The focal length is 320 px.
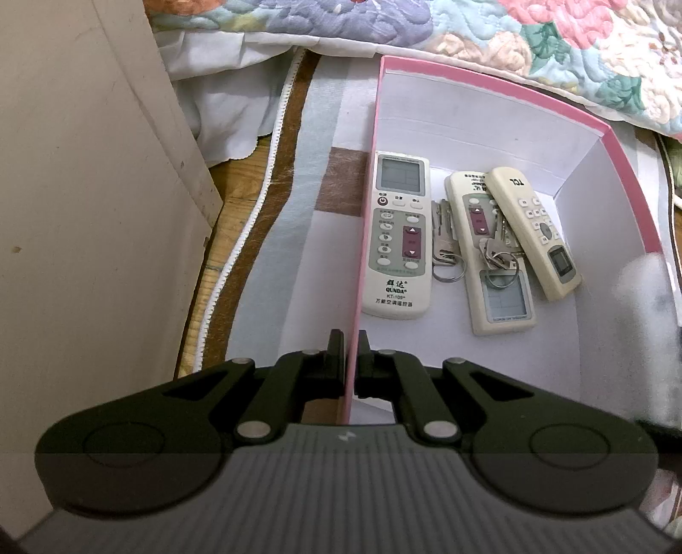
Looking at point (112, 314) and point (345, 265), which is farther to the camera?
point (345, 265)

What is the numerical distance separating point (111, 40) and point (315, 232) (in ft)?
0.634

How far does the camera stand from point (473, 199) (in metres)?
0.251

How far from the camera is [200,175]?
0.214m

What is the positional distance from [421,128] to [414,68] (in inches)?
2.20

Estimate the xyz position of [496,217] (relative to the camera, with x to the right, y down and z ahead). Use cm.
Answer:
(13.0, -4.3, 24.5)

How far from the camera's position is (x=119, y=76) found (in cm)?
10.8

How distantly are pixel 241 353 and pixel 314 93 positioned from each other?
0.725ft

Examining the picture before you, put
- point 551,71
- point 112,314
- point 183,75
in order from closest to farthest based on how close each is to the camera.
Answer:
point 112,314, point 183,75, point 551,71

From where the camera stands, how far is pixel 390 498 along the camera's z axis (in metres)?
0.043

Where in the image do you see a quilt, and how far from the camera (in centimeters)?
(554, 47), 19.4 centimeters

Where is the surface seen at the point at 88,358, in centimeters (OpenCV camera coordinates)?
(-12.4, 4.4, 11.9)

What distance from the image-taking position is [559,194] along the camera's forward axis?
26.2 centimetres

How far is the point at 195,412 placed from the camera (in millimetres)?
63

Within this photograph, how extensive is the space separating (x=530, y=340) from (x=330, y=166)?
0.217 metres

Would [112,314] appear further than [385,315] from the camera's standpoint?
No

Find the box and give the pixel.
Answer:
(610, 141)

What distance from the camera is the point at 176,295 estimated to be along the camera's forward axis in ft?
0.668

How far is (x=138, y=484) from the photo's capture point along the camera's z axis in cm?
4.0
